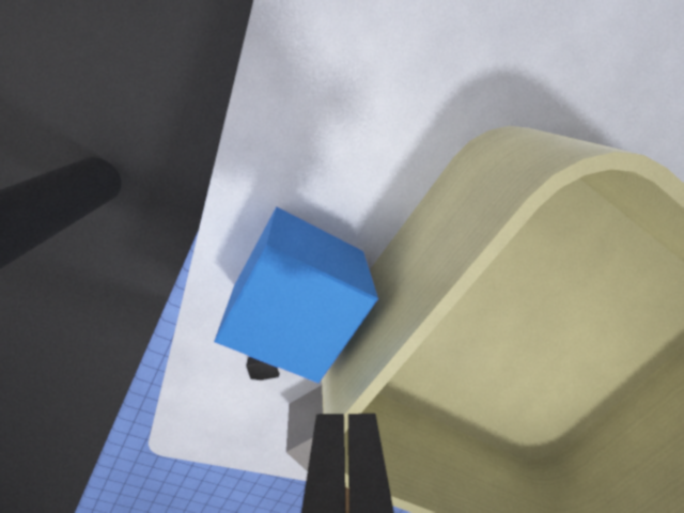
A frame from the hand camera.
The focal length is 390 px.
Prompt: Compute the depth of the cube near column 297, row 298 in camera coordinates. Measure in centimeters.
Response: 16.4cm

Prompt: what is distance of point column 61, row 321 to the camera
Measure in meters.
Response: 0.924m

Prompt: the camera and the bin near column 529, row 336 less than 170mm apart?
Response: No

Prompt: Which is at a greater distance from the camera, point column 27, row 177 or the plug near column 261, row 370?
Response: Point column 27, row 177

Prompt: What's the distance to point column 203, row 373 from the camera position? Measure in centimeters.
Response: 24.2cm

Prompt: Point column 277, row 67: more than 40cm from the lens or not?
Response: No

